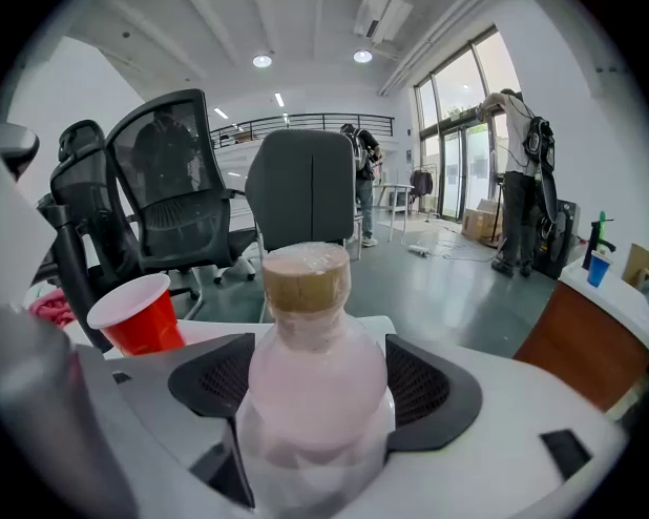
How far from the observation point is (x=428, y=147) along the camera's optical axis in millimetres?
3516

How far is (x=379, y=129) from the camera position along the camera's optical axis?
13.952 feet

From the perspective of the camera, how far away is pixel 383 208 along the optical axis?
2126 millimetres

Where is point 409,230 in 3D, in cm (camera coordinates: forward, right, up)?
(248.6, 141.8, 47.9)

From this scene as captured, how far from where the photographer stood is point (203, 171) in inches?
16.29

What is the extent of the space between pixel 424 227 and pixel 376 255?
6.178 ft

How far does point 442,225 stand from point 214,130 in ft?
22.87

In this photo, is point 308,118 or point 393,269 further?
point 308,118

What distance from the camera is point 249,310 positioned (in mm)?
873

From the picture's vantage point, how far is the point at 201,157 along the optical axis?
0.38 metres

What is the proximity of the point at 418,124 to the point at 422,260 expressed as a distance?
4.86m

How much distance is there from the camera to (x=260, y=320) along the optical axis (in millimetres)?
795

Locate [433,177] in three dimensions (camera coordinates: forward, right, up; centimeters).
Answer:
(364.6, 301.9, 226.1)

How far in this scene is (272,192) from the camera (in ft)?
1.61

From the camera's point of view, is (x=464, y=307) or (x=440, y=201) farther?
(x=440, y=201)

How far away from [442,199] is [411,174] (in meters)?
1.13

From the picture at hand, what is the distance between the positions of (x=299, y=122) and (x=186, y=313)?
18.359 feet

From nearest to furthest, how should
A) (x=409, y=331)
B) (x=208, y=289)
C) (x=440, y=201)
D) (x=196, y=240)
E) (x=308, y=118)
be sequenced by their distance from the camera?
(x=196, y=240) → (x=409, y=331) → (x=208, y=289) → (x=440, y=201) → (x=308, y=118)

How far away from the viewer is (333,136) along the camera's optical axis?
1.456 feet

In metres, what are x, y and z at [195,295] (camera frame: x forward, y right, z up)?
(0.940, -0.914, -0.263)

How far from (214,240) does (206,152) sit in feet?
0.97

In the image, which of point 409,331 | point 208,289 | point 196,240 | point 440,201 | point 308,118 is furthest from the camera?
point 308,118
